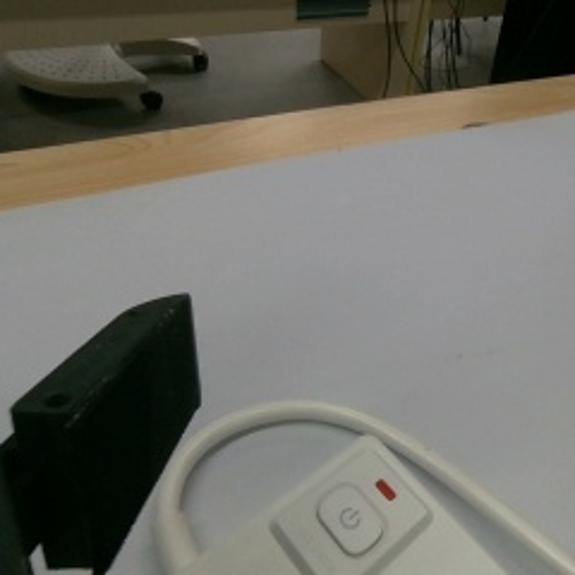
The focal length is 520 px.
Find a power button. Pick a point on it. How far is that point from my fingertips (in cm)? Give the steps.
Where the fingertips would meet: pixel (404, 317), depth ≈ 11.2 cm
Power button: pixel (350, 521), depth ≈ 14.1 cm
Forward = object depth - fingertip depth = 14.1 - 11.2 = 2.9 cm
Right of the fingertips ≈ -1.2 cm
Down from the fingertips ≈ 5.7 cm
Total distance = sqrt(forward^2 + right^2 + down^2) = sqrt(2.9^2 + (-1.2)^2 + 5.7^2) = 6.5 cm
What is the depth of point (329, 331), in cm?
22.5
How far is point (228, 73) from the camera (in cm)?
187.5
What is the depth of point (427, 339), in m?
0.227
